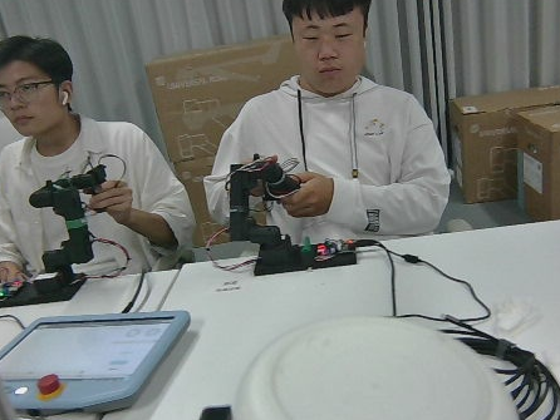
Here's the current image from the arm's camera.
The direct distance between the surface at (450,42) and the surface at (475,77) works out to 0.24 m.
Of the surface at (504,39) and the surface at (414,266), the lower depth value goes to the surface at (414,266).
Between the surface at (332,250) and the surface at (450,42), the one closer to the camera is the surface at (332,250).
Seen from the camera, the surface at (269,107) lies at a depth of 1.46 m.
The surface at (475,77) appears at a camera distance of 3.14 m.
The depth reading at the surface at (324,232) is 1.31 m.
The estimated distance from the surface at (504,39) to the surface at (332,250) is 2.44 m.
